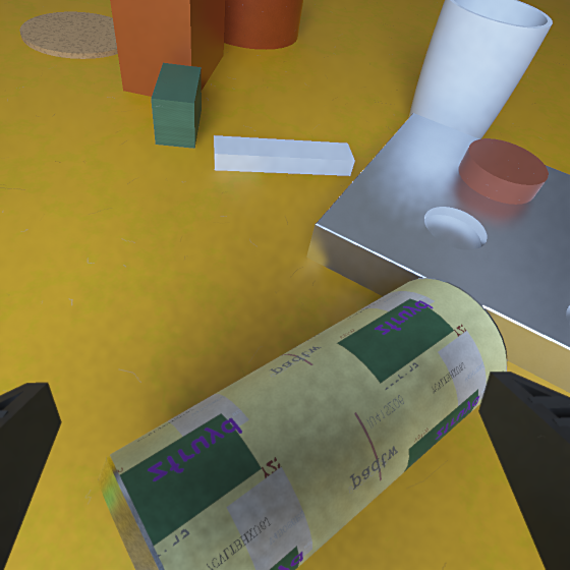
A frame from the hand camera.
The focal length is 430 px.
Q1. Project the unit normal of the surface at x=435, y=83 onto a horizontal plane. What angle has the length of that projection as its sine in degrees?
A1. 86°

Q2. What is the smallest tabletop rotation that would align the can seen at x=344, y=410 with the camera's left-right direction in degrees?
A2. 37°

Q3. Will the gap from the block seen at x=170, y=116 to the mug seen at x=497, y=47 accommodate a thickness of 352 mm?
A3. No

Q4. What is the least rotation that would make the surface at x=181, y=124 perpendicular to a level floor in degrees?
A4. 0°

